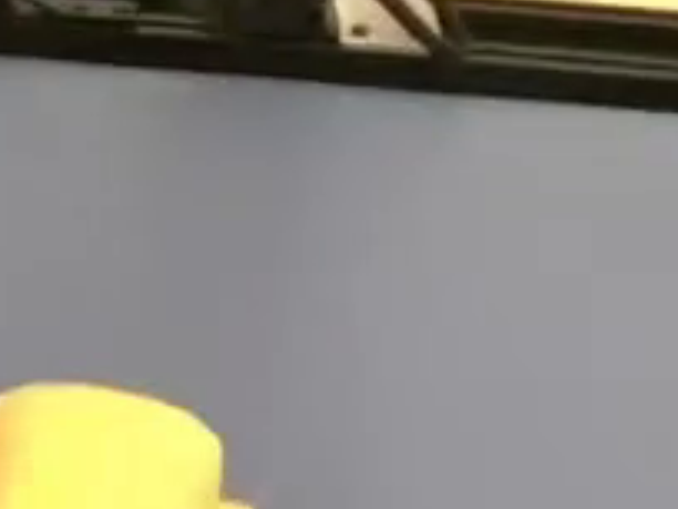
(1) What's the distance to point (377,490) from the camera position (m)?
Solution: 0.348 m.
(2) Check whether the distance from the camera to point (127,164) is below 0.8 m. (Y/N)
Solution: Y
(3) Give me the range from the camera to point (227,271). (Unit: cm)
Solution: Estimated at 41.6 cm.
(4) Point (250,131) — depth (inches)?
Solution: About 19.2 in from the camera.
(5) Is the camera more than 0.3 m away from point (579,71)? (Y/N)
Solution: Y
